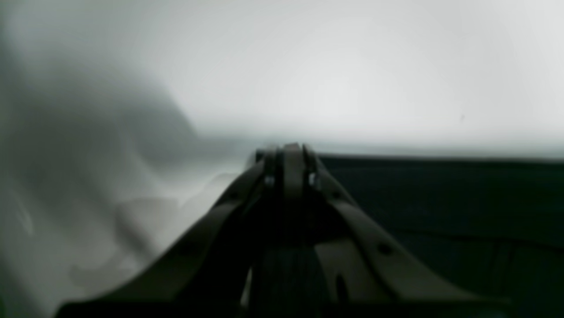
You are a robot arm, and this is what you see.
I need to know if the spot at (62,226) is closer than 40 centimetres to the camera. Write 1 for yes and 0 for no.
1
I need to know if the spot at (352,267) is closer than 20 centimetres to the camera. Write 1 for yes and 0 for no.
1
I need to know if the spot at (173,217) is closer than 30 centimetres to the camera. Write 1 for yes and 0 for no.
1
I need to know if the spot at (524,157) is closer than 50 centimetres to the camera. Write 1 for yes and 0 for no.
1
I need to know if the spot at (117,261) is closer than 8.6 centimetres to the camera. Write 1 for yes and 0 for no.
0
I need to know if the spot at (244,151) is closer than 50 centimetres to the camera. Write 1 for yes and 0 for no.
1
